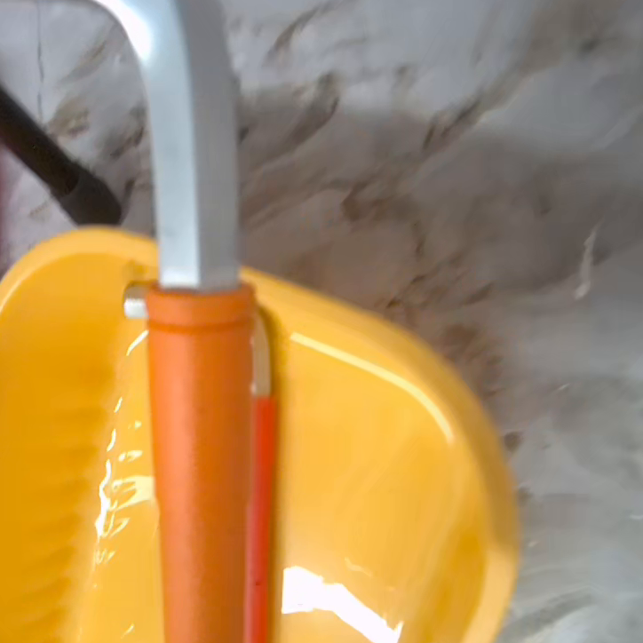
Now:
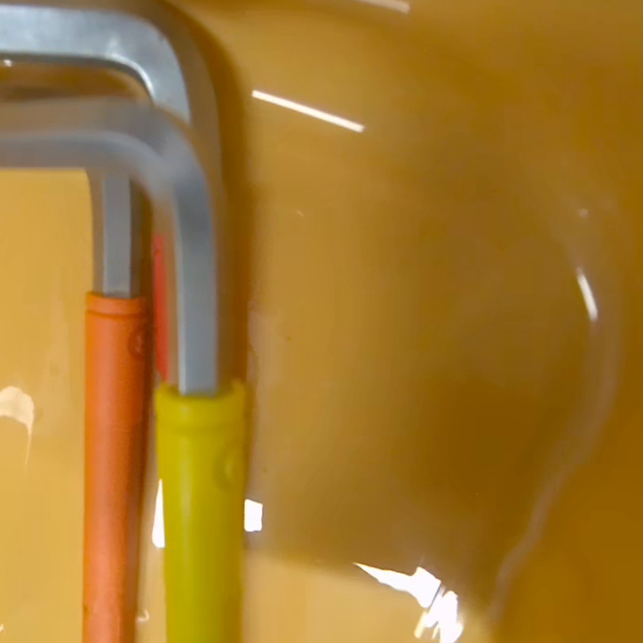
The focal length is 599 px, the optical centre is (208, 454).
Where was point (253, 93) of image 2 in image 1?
[292, 335]
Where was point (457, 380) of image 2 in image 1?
[395, 484]
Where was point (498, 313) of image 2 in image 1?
[413, 451]
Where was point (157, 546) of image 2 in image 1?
hidden
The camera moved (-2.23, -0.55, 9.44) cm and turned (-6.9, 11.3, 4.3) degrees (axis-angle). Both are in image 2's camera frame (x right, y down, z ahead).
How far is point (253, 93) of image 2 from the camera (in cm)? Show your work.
In image 1: (292, 335)
Lens distortion: small, but non-square pixels can throw off triangulation
Depth ≈ 9.5 cm
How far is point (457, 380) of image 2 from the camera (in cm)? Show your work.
In image 1: (395, 484)
Lens distortion: small
Corrected for the turn = (395, 484) rotated by (6.9, -11.3, -4.3) degrees = (271, 403)
Disparity in x = 271 − 457 = -186 px
Pixels from centre = 271 − 208 = 63 px
Depth = (focal length × move right − pixels from centre × move ahead) ÷ disparity = (599 × (-2.23) − 63 × 9.44) ÷ (-186) = (-1335.77 − 594.72) ÷ (-186) = -1930.49 ÷ (-186) = 10.4 cm
